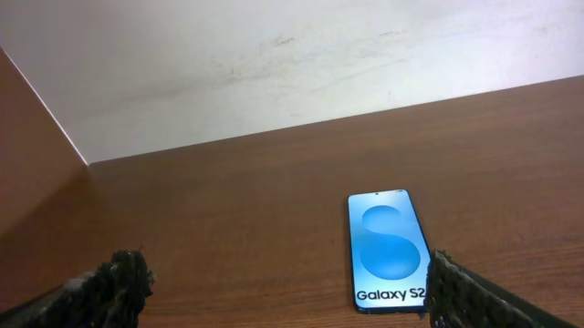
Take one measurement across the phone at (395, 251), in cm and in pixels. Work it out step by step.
Real size ≈ 7.3 cm
Opposite edges: (351, 254), (428, 249)
Size in pixels = √((428 − 351)² + (254 − 249)²) = 77 px
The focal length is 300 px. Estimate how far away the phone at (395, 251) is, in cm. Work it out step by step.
Depth = focal length × real size ÷ size in pixels = 300 × 7.3 ÷ 77 = 28.4 cm
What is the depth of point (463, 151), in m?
0.421
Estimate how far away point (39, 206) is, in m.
0.569
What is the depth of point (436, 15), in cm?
51.0
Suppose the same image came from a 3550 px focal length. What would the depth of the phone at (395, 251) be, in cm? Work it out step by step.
Depth = focal length × real size ÷ size in pixels = 3550 × 7.3 ÷ 77 = 336.6 cm
